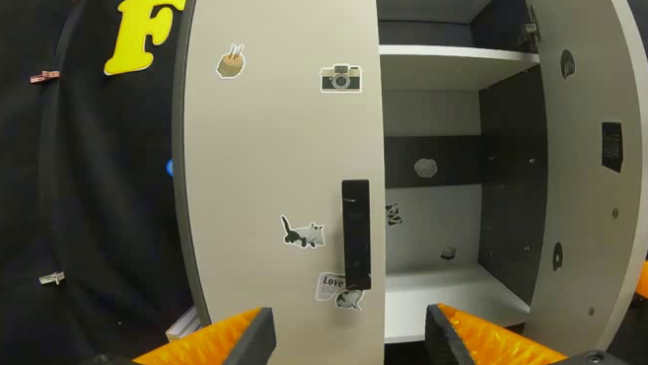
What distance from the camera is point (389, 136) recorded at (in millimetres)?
667

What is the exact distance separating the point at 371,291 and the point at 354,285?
0.050 meters

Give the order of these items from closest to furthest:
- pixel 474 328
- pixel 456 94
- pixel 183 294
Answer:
1. pixel 474 328
2. pixel 456 94
3. pixel 183 294

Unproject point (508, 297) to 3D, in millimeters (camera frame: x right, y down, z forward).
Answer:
(336, 250, 480)

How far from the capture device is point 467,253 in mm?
689

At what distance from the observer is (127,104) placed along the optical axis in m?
0.770

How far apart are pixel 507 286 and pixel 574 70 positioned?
0.466 m

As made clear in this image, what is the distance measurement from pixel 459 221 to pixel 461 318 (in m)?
0.614

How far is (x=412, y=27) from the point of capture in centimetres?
61.3

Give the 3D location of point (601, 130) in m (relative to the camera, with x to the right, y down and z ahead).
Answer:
(0.289, -0.057, 0.232)

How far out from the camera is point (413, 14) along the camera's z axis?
1.812 ft

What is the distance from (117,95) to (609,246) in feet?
3.687

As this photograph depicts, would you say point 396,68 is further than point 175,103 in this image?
Yes

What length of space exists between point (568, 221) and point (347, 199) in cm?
28.3

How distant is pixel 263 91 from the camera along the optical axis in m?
0.362

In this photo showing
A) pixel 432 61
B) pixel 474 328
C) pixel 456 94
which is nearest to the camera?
pixel 474 328

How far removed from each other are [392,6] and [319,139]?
38.6 cm

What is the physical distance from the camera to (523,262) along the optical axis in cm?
45.5

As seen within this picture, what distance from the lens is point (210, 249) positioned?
388mm

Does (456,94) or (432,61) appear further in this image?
(456,94)

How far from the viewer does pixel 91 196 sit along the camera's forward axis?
0.783 metres

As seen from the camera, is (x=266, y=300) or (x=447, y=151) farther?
(x=447, y=151)

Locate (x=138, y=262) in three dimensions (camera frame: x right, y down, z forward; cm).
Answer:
(-56.4, 28.2, 81.3)
